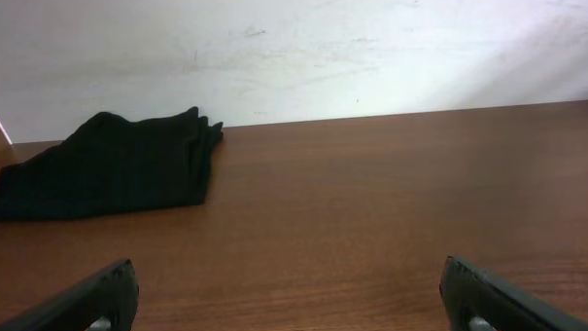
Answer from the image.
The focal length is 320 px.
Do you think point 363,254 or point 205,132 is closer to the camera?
Point 363,254
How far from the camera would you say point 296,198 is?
41.7 cm
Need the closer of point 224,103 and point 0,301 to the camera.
Point 0,301
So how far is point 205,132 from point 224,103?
8.5 cm
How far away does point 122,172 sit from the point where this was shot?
45.8 cm
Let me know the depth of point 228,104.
60.8 cm
